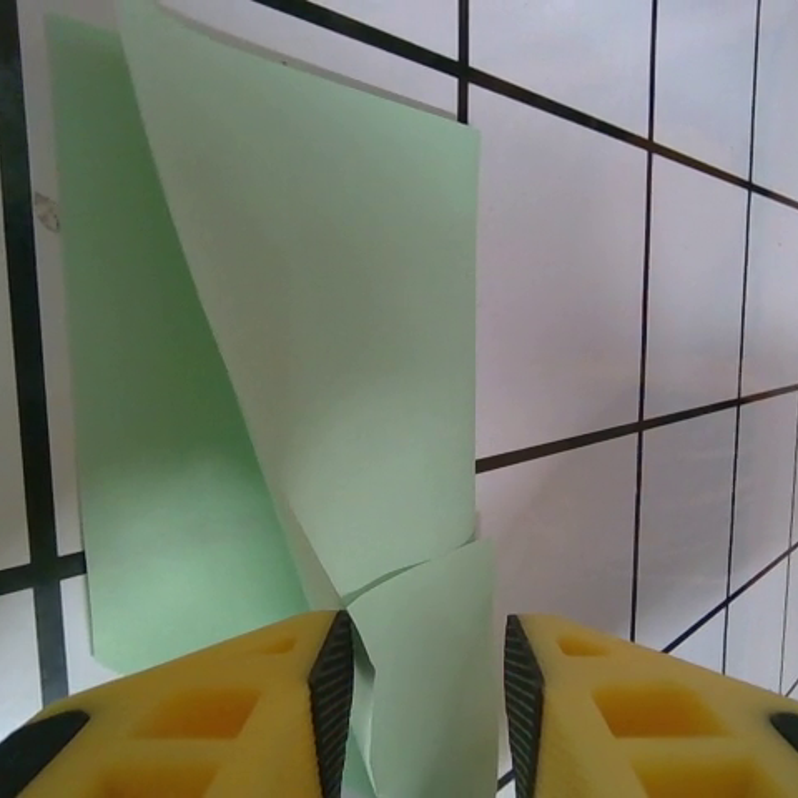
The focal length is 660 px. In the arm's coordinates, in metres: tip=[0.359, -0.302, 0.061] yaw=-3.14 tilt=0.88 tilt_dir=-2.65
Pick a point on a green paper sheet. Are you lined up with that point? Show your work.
Green paper sheet: at (192, 569)
Spot straight below the gripper: (238, 562)
Gap right in the image ≈ -0.009 m
Gap up in the image ≈ 0.001 m
Image right, in the arm's axes = (cos(yaw), sin(yaw)) = (cos(-3.14), sin(-3.14)) = (-1.000, -0.002)
Image up, in the arm's axes = (-sin(yaw), cos(yaw)) = (0.002, -1.000)
Move = gap right × image right + gap up × image up = -0.009 × (-1.000, -0.002) + 0.001 × (0.002, -1.000) = (0.009, -0.001) m
Goal = tip + move = (0.359, -0.302) + (0.009, -0.001) = (0.368, -0.303) m
Length of the move = √(0.009² + (-0.001)²) = 0.009 m
Lined up (within 0.02 m)? 0.009 < 0.02, so yes
